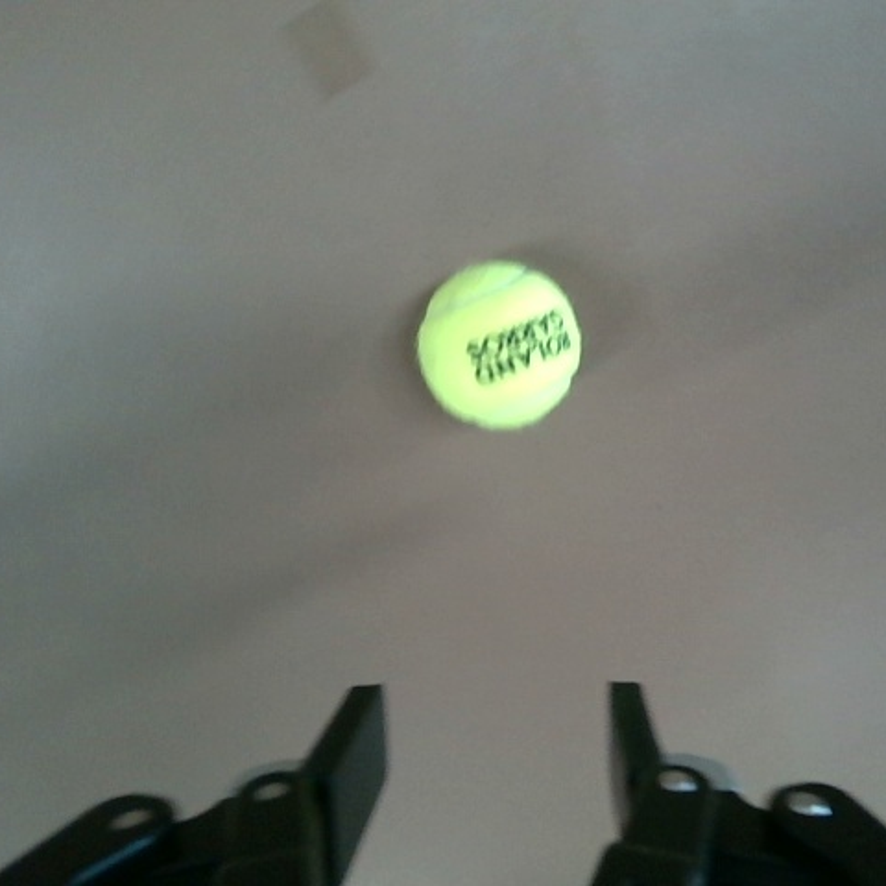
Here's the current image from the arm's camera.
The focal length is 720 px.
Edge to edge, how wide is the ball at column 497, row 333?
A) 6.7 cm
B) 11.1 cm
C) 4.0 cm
A
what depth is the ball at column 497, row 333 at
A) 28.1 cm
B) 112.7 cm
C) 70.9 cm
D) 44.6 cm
A
